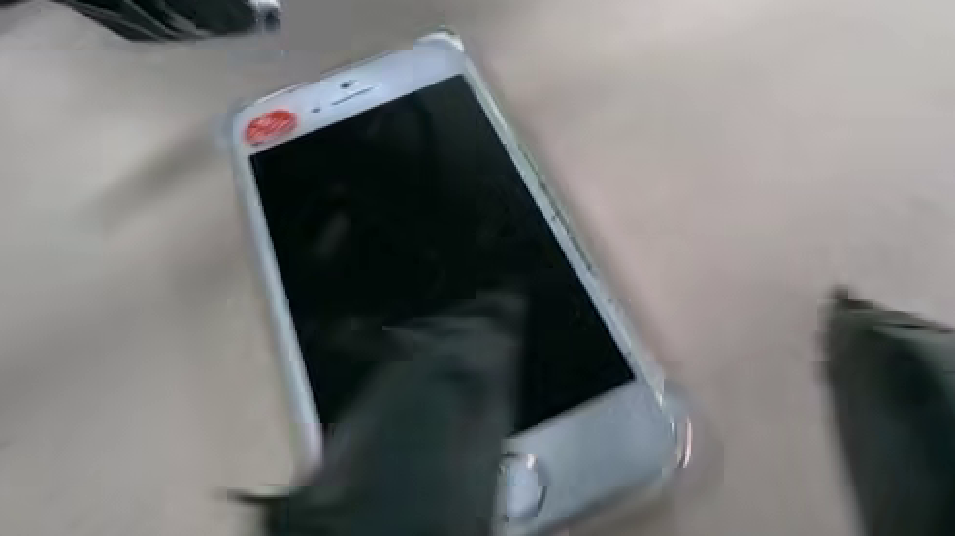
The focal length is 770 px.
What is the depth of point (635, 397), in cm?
12.1
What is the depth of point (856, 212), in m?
0.139
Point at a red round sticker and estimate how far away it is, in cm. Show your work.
Pixel: (274, 123)
Endpoints: (244, 136), (296, 114)
Size in pixels = √((296 - 244)² + (136 - 114)²) = 56 px
Real size ≈ 1.2 cm
Distance = focal length × real size / size in pixels = 770 × 1.2 / 56 = 16.5 cm
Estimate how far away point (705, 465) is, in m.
0.113
